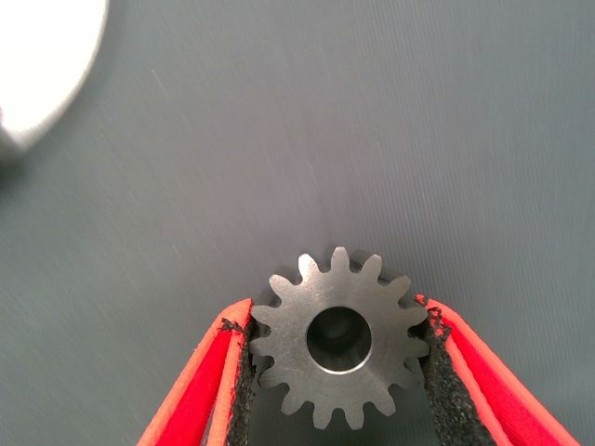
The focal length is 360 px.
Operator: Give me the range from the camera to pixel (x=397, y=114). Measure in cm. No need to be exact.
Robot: 11 centimetres
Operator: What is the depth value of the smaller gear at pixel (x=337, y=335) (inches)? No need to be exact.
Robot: 4 inches
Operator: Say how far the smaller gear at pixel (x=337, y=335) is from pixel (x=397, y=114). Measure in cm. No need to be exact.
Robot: 7 centimetres
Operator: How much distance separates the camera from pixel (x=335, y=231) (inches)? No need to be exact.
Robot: 4 inches
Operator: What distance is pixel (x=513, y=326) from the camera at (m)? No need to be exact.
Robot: 0.10 metres
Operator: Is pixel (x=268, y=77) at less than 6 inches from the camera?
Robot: Yes
